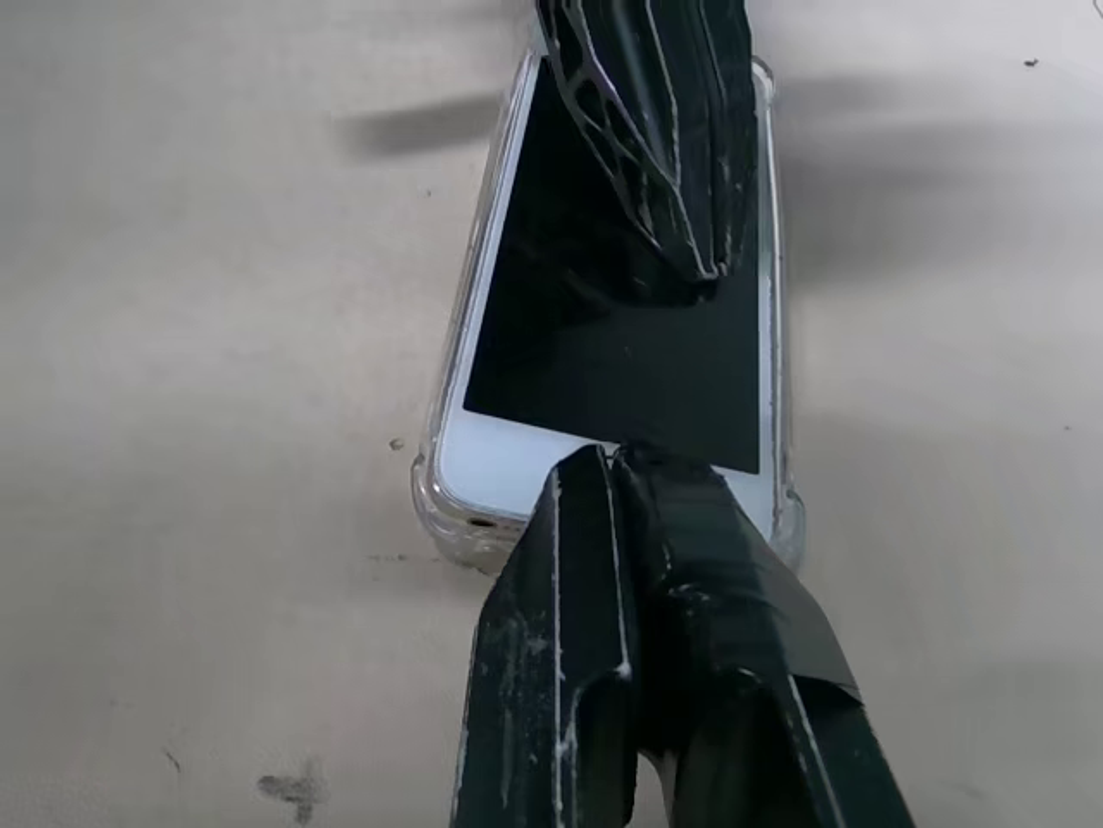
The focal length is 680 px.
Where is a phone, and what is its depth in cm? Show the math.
Location: (560, 363)
Edge pixels: (456, 310), (783, 305)
Size in the image = √((783 − 456)² + (310 − 305)²) = 327 px
Physical size ≈ 5.8 cm
Distance from the camera = focal length × physical size / size in the image = 680 × 5.8 / 327 = 12.1 cm
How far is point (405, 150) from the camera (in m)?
0.133
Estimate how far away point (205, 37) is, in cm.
14.1
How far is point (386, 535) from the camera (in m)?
0.105
